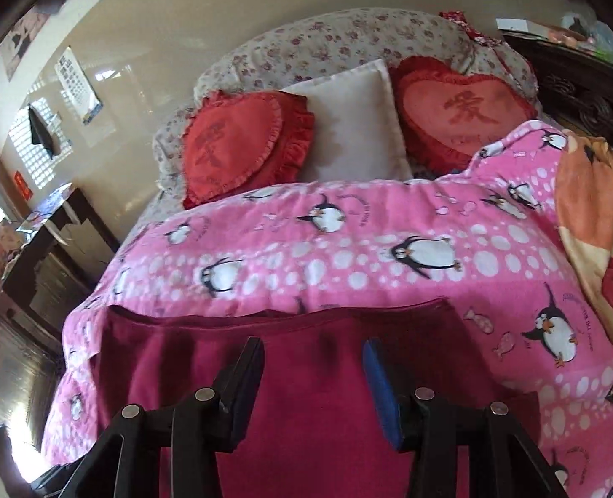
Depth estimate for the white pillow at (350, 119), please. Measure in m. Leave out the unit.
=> 0.538
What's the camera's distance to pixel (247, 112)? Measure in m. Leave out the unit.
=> 0.527
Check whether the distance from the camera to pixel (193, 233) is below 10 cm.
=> Nope
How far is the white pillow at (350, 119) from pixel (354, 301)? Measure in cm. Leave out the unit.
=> 49.6
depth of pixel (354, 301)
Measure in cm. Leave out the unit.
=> 18.0
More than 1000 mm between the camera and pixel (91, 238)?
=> Yep
